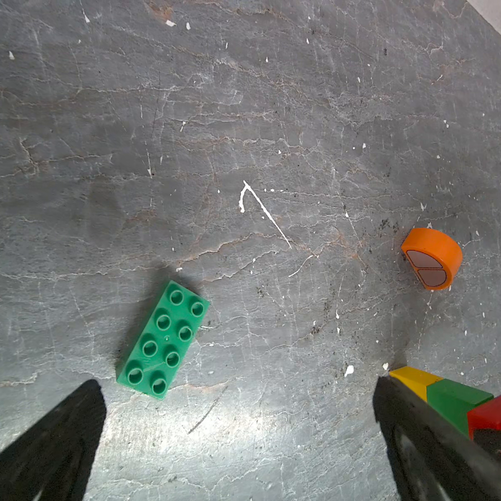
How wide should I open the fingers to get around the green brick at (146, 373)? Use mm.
31
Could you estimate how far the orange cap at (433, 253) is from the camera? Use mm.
293
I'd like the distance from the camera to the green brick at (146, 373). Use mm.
172
